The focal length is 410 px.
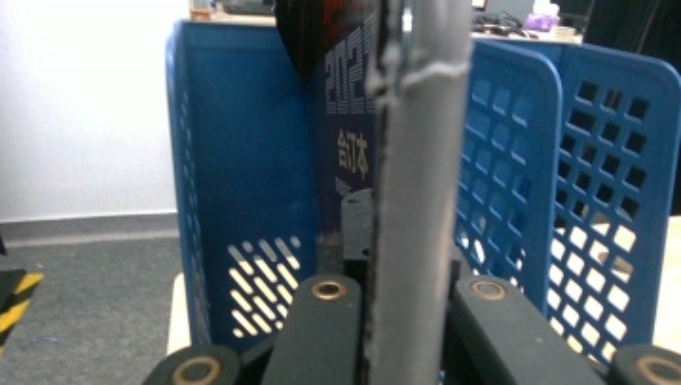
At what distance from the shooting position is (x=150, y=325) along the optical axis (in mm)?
1150

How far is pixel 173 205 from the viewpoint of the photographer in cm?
151.7

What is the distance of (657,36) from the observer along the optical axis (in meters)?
1.320

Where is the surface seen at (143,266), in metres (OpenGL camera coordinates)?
(-0.659, -0.247, -1.363)

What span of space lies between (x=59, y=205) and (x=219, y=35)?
1.501 meters

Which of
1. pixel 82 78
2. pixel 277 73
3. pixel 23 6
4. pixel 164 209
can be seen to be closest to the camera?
pixel 277 73

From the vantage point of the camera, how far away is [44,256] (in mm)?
1361

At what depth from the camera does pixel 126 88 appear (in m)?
1.287

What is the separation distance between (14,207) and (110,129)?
433 millimetres

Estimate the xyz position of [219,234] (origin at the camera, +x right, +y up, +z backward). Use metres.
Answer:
(-0.077, -0.027, -0.260)

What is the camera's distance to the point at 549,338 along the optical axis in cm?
6.2

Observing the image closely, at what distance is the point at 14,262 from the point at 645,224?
1.662 m

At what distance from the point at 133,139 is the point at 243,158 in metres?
1.298

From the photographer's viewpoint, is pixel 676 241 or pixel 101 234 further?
pixel 101 234

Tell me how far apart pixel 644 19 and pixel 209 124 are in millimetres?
1574

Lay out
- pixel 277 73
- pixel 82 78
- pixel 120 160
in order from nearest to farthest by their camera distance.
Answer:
pixel 277 73, pixel 82 78, pixel 120 160

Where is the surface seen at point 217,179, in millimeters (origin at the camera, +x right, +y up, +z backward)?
(-73, 8, -244)

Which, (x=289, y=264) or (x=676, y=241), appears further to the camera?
(x=676, y=241)

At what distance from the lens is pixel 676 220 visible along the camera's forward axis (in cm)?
65.4

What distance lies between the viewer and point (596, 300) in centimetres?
26.7

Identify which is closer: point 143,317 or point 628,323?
point 628,323

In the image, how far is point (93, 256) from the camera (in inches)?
54.51

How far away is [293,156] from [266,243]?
0.064 metres
